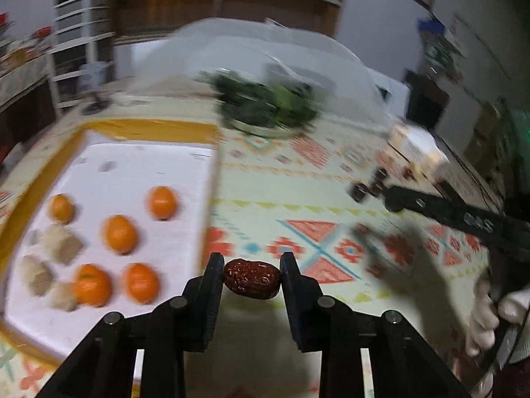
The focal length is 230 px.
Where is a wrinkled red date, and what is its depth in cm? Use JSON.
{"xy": [251, 279], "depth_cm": 10.3}
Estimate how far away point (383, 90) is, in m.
0.602
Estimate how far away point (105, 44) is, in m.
0.940
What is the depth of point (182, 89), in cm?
45.8
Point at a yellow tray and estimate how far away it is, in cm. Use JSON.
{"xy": [151, 129], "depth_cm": 30.2}
